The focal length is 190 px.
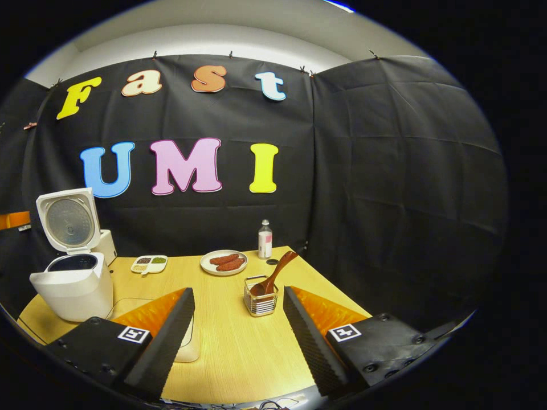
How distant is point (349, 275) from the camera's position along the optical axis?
948mm

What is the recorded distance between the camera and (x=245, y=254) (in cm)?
87.0

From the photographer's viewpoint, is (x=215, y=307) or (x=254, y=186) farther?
(x=254, y=186)

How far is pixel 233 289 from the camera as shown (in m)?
0.559

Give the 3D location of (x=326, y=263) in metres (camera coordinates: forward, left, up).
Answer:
(1.109, -0.359, -0.427)

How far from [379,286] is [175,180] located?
1.245 meters

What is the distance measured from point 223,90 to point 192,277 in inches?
44.69

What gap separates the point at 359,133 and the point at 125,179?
4.234ft

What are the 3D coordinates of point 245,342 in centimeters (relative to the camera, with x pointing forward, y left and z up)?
(31.7, 4.6, -37.4)

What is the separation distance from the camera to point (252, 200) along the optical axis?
102.2cm

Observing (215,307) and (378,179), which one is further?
(378,179)

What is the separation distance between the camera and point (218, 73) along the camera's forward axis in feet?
2.679

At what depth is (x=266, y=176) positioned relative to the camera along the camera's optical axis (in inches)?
41.22

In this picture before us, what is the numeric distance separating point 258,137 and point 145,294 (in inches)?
40.89

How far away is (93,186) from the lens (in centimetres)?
58.6

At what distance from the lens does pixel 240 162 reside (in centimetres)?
96.4

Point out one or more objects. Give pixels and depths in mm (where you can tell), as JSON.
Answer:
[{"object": "plate", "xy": [208, 263], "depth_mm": 718}, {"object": "bottle", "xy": [265, 240], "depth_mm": 797}, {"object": "rice cooker", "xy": [73, 284]}, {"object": "divided dish", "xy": [149, 263], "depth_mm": 631}, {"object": "wooden spoon", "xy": [274, 275], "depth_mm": 456}, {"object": "chopstick holder", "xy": [260, 303], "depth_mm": 413}]

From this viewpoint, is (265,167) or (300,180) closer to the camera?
(265,167)
